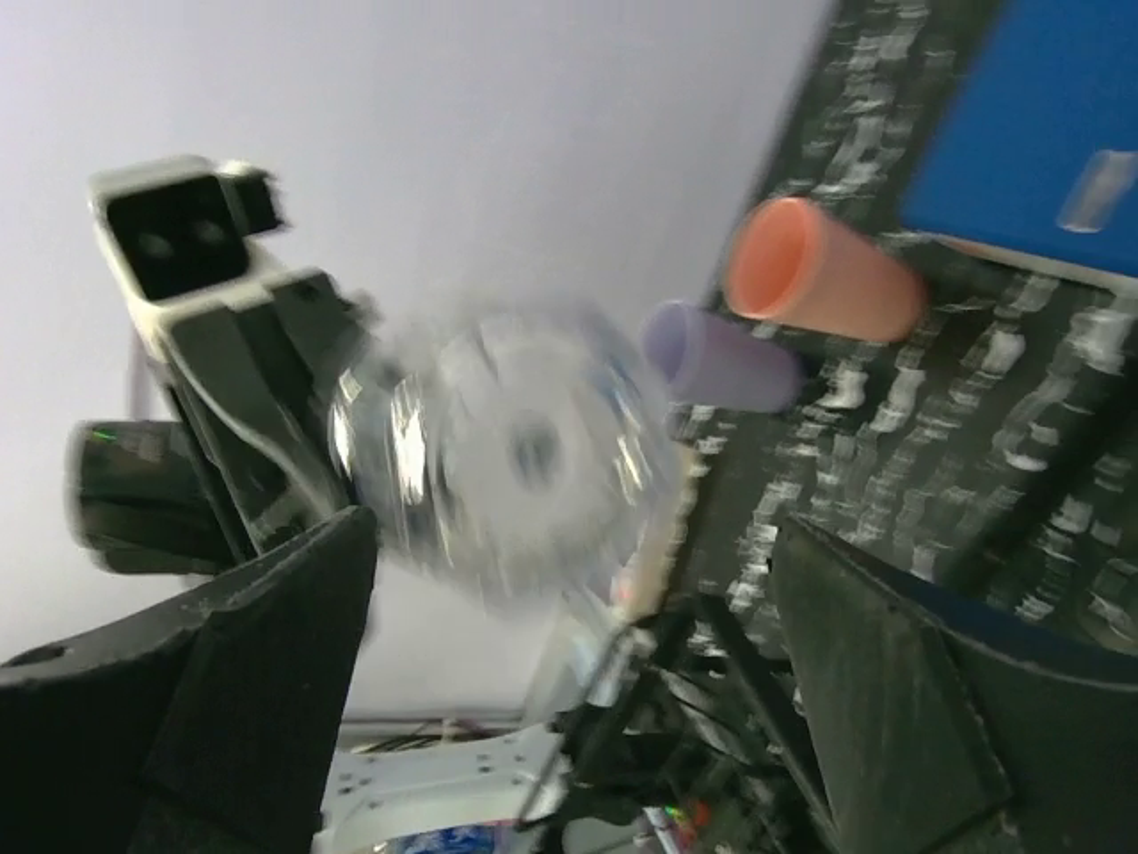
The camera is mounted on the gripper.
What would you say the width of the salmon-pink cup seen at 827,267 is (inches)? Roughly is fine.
3
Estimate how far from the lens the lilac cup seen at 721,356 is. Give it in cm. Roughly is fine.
57
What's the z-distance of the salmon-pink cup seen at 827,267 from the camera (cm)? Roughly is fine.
46
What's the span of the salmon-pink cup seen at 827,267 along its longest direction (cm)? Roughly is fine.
15
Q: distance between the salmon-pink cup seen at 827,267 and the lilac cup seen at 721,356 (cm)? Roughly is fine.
13
